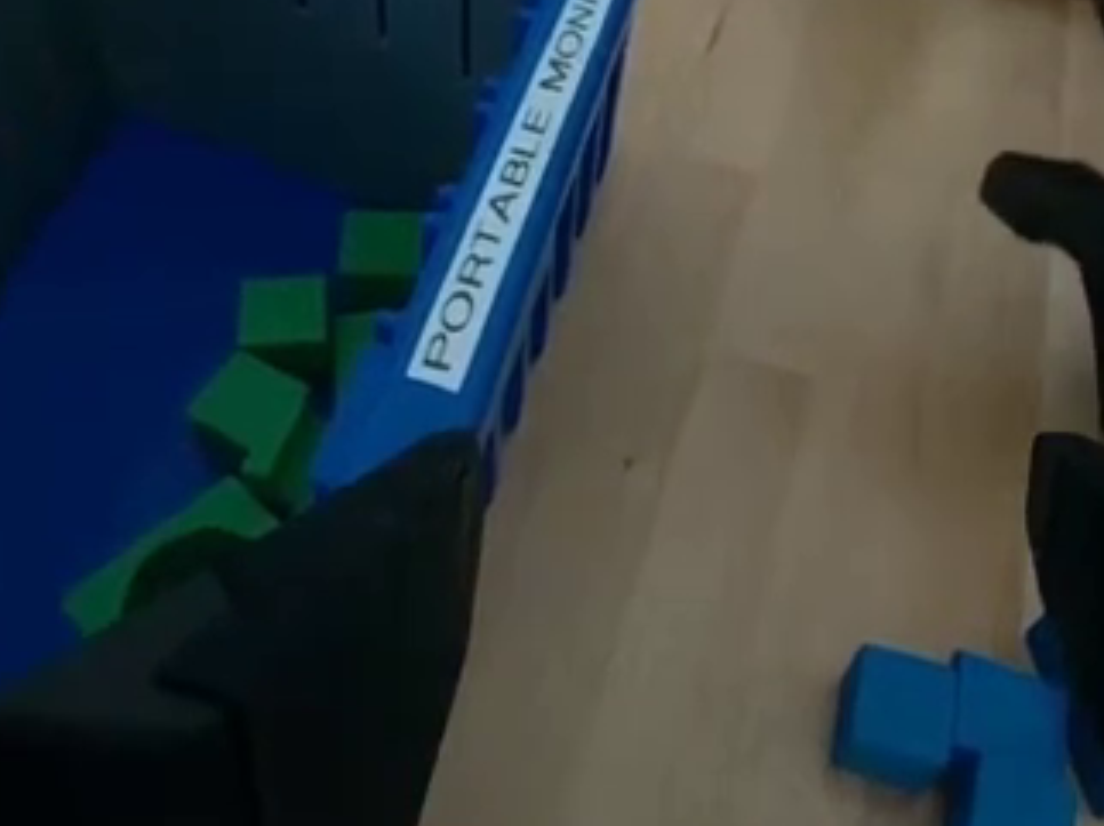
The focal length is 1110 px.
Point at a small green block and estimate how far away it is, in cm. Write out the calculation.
Position in the image: (282, 299)
Edge pixels: (238, 332), (327, 332)
Size in pixels = 327 - 238 = 89 px
Physical size: about 3.0 cm
Distance = focal length * physical size / size in pixels = 1110 * 3.0 / 89 = 37.4 cm
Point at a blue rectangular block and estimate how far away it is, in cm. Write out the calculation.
Position in the image: (900, 687)
Edge pixels: (880, 779), (913, 656)
Size in pixels = sqrt((913 - 880)^2 + (779 - 656)^2) = 127 px
Physical size: about 3.7 cm
Distance = focal length * physical size / size in pixels = 1110 * 3.7 / 127 = 32.3 cm
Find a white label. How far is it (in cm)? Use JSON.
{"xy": [457, 320], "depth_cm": 19.4}
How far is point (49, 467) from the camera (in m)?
0.38
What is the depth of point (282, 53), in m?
0.41
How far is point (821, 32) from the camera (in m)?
0.55
